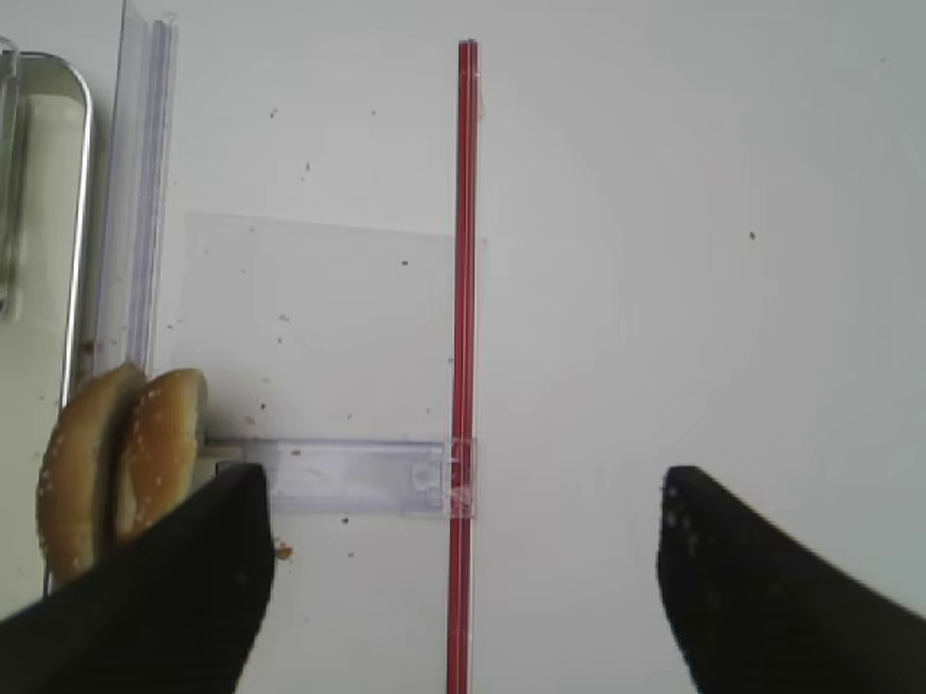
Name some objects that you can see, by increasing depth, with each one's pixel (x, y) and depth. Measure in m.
1. sesame bread bun: [77, 470], 0.254 m
2. sesame bread bun: [162, 437], 0.271 m
3. red strip: [459, 576], 0.348 m
4. clear plastic holder: [304, 476], 0.350 m
5. metal tray: [39, 328], 0.354 m
6. clear plastic sheet: [323, 350], 0.359 m
7. clear plastic holder: [129, 252], 0.362 m

